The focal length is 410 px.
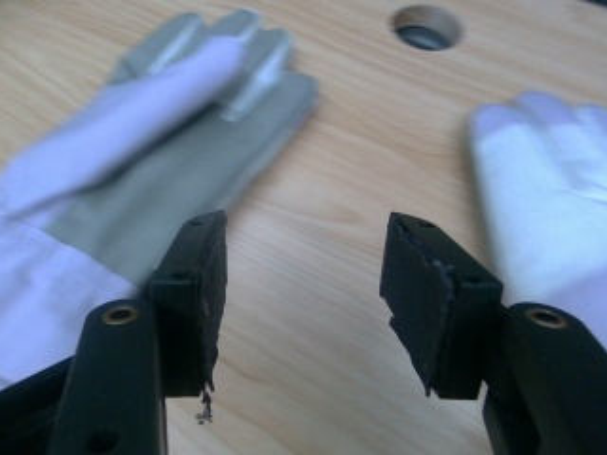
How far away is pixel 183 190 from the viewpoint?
18.8cm

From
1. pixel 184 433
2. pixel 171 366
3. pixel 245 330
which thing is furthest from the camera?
pixel 245 330

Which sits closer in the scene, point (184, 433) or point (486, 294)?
point (486, 294)

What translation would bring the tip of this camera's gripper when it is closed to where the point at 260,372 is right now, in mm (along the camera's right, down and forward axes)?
(-17, 57, 66)

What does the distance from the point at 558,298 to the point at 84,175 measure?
0.665 ft

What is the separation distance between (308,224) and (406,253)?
0.126 metres

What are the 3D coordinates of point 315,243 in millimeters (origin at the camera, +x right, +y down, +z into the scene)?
(6, 8, 210)

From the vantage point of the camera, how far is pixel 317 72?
0.268 metres

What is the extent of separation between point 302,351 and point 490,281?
12.4 centimetres

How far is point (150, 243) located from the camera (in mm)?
174

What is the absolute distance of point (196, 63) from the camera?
0.192 metres

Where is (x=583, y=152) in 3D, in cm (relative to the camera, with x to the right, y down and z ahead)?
(12.9, -3.5, 20.3)

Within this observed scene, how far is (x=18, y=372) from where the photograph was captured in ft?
0.469

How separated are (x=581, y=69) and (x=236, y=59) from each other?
0.232 m

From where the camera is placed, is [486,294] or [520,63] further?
[520,63]

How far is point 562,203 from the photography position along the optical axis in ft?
0.612

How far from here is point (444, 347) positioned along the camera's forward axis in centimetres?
7.7

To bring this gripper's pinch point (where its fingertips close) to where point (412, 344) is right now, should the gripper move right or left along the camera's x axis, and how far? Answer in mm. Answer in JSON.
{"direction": "right", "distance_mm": 24}

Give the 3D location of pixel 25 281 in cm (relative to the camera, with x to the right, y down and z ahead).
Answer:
(-11.4, 2.2, 15.8)

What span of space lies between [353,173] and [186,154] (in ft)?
0.300

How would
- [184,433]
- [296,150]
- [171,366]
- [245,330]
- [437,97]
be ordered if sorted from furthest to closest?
1. [437,97]
2. [296,150]
3. [245,330]
4. [184,433]
5. [171,366]

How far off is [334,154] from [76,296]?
15.1cm

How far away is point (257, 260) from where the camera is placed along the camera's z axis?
20.3 centimetres

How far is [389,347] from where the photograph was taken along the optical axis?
189 millimetres

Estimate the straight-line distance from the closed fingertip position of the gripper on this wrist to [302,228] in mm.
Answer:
101

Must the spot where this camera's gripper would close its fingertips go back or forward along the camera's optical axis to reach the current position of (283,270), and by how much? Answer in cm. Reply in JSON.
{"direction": "forward", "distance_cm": 8.9}

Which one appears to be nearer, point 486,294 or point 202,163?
point 486,294
